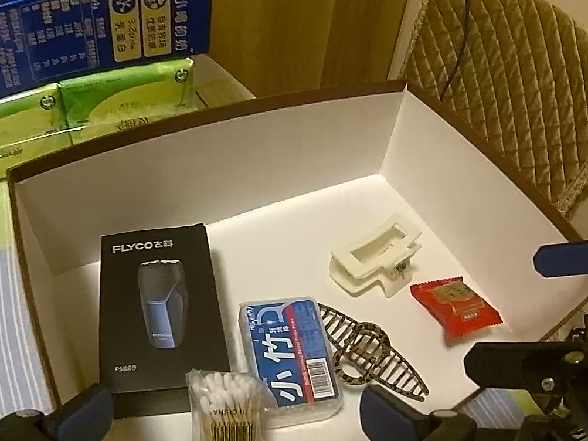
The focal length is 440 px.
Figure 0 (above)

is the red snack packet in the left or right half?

Right

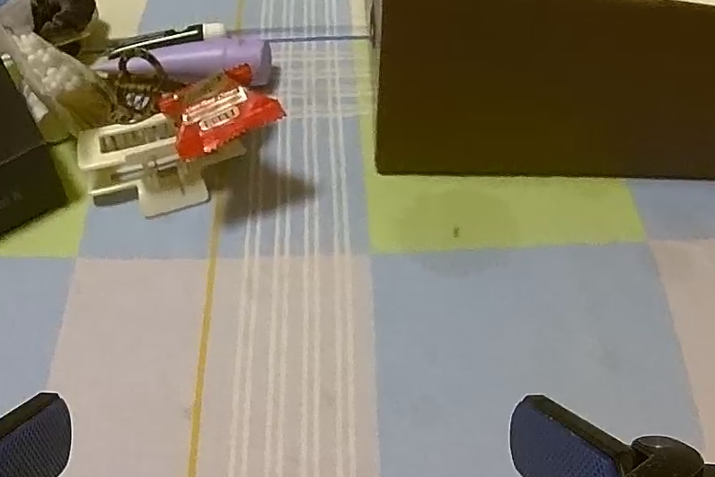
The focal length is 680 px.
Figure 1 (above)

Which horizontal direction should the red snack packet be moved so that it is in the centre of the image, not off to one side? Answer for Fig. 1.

Right

